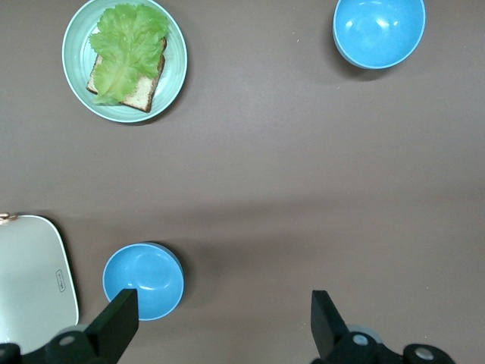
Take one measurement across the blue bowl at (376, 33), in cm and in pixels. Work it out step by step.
Physical span ≈ 12.7 cm
Edges: (333, 34), (422, 34)
Apparent span = 422 - 333 = 89 px
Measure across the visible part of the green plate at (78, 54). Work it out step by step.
Physical span ≈ 20.2 cm
Edges: (62, 61), (186, 61)
Apparent span = 186 - 62 = 124 px
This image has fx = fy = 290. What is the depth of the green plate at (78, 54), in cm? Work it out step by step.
Distance from the camera = focal length · physical span / apparent span = 290 · 20.2 / 124 = 47.2 cm
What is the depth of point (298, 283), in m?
0.541
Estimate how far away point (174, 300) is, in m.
0.501
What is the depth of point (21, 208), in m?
0.529
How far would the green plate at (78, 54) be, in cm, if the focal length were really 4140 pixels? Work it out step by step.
Distance from the camera = focal length · physical span / apparent span = 4140 · 20.2 / 124 = 674.4 cm
